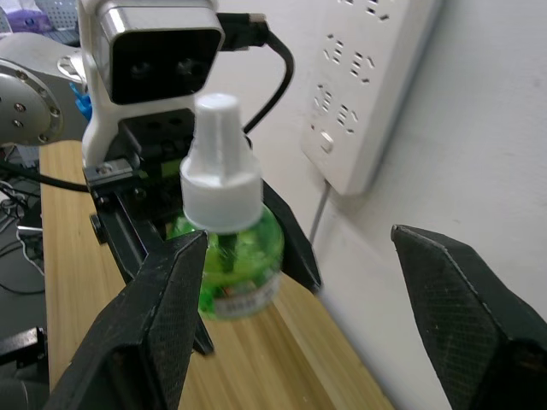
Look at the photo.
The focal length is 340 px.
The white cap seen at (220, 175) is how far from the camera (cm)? It's 10.9 centimeters away.
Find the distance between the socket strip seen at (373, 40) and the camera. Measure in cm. Depth: 22.3 centimeters.
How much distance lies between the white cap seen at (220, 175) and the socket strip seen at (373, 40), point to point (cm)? approx 17.4 centimeters
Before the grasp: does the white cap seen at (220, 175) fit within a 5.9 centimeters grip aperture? Yes
